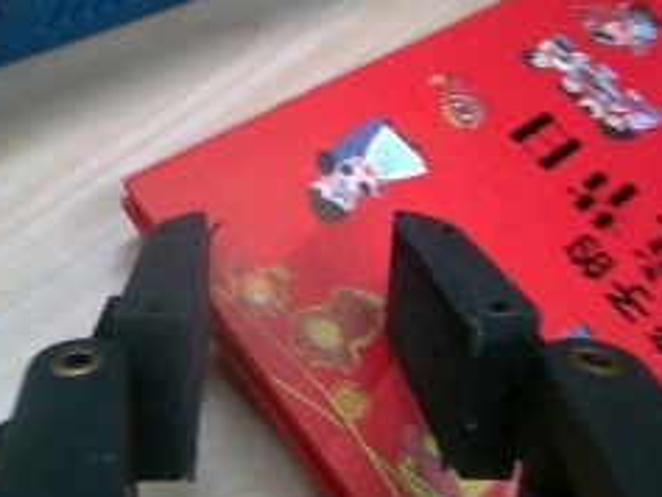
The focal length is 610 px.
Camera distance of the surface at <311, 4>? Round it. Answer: 19 centimeters.
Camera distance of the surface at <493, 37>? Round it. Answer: 18 centimeters.
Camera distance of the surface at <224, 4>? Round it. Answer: 18 centimeters.
